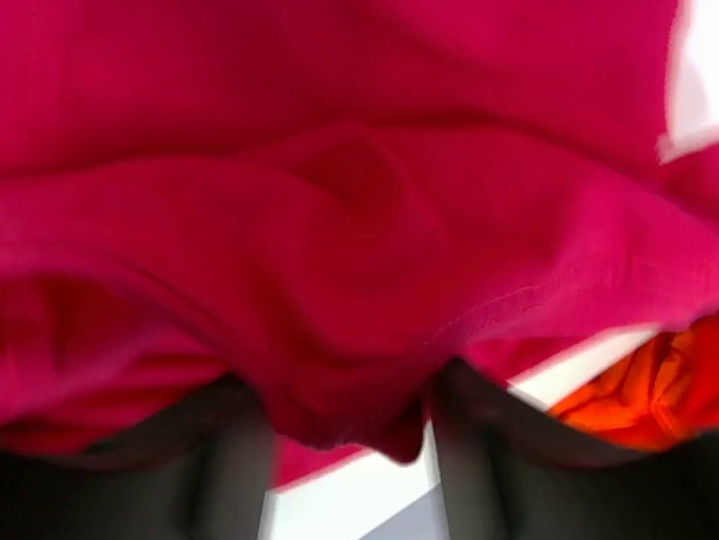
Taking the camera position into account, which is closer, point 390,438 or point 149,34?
point 149,34

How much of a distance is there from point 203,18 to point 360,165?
1.93 inches

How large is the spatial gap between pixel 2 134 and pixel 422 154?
9.5cm

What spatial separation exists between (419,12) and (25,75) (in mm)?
84

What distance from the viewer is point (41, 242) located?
0.106m

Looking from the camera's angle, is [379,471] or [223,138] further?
[379,471]

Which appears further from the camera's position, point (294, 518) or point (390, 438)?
point (294, 518)

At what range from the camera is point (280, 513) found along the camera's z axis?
0.338 m

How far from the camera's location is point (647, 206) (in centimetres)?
15.4

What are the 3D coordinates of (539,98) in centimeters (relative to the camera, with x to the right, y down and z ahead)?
(5.1, -4.8, 15.1)

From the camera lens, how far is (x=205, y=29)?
110mm

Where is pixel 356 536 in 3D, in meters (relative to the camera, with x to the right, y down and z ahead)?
(-0.002, 0.223, 0.447)

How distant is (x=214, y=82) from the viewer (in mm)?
118

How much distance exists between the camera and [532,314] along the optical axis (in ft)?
0.475

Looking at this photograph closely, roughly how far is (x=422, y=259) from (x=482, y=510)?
64 mm

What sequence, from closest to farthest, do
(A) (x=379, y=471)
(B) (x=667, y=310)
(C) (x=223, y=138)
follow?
(C) (x=223, y=138) < (B) (x=667, y=310) < (A) (x=379, y=471)

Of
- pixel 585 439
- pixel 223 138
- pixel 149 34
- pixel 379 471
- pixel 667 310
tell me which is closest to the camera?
pixel 585 439

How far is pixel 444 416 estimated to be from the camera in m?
0.117

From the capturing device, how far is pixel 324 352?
121 millimetres

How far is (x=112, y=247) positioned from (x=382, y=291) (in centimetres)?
6.0

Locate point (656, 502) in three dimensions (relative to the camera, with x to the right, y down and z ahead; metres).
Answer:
(0.023, 0.018, 0.041)

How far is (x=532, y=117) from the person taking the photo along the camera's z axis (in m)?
0.153

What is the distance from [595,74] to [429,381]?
3.95 inches
